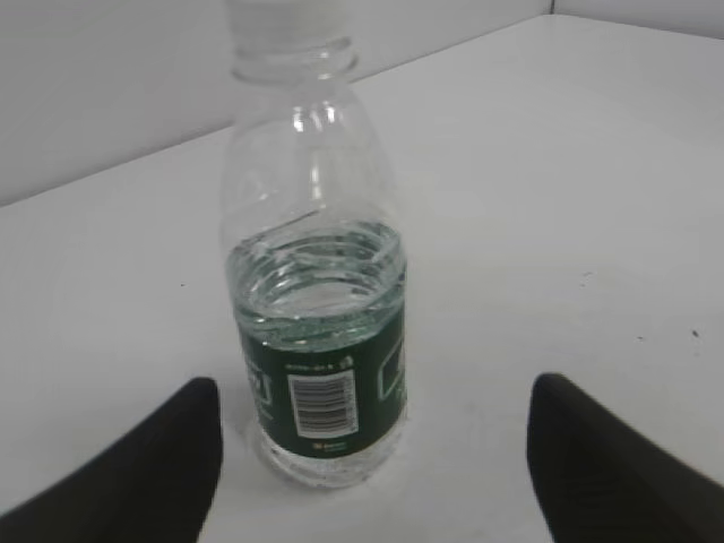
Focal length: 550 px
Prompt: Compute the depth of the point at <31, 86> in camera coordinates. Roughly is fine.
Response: 400 mm.

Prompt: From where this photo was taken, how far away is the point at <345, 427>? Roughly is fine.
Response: 190 mm.

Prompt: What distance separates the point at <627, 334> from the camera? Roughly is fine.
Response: 272 mm.

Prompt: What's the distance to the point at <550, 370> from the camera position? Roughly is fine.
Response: 257 mm.

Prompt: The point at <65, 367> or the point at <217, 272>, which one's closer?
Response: The point at <65, 367>.

